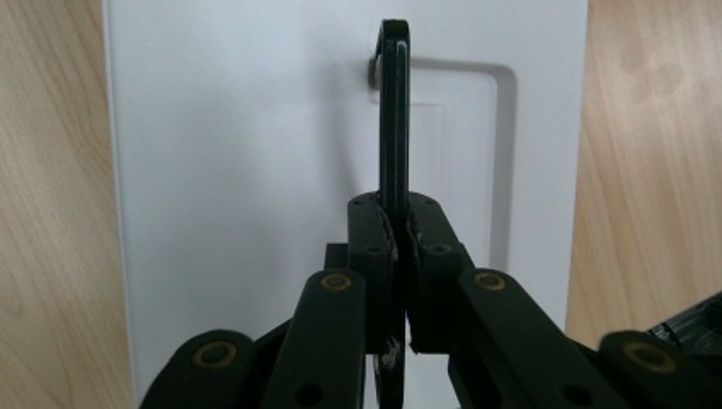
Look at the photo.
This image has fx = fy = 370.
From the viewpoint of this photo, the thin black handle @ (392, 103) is 9 centimetres away.
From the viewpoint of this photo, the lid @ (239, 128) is 16 centimetres away.
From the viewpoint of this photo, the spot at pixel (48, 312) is 15 centimetres away.
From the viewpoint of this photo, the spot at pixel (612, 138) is 20 centimetres away.
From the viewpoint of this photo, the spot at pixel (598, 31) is 19 centimetres away.
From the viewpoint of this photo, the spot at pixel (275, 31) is 15 centimetres away.
